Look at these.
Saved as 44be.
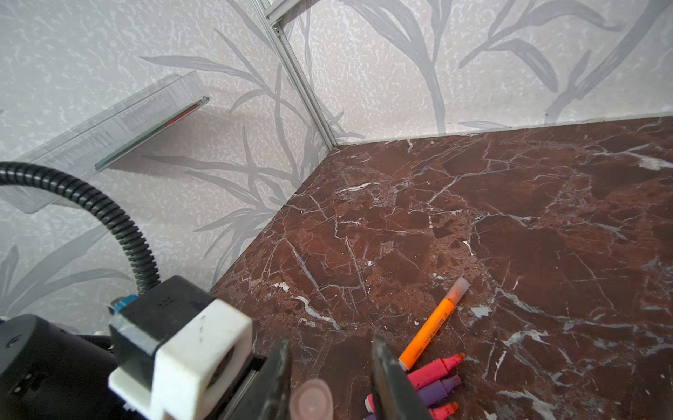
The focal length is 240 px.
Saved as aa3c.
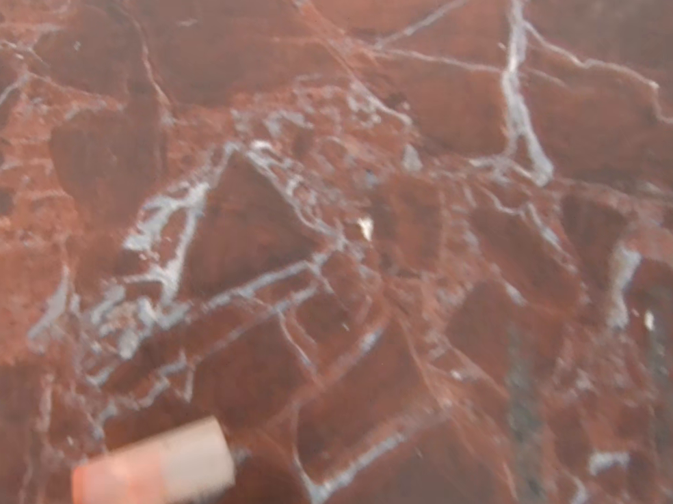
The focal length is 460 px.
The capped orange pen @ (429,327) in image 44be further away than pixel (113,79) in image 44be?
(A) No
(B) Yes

(A) No

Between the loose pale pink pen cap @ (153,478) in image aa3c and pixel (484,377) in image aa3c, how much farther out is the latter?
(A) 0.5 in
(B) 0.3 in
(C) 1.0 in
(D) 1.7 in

(D) 1.7 in

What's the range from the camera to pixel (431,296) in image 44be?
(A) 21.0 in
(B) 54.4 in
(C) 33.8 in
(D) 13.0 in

(D) 13.0 in

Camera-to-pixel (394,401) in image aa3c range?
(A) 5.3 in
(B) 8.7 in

(A) 5.3 in

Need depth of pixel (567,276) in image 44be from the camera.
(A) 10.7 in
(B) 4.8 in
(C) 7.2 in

(A) 10.7 in

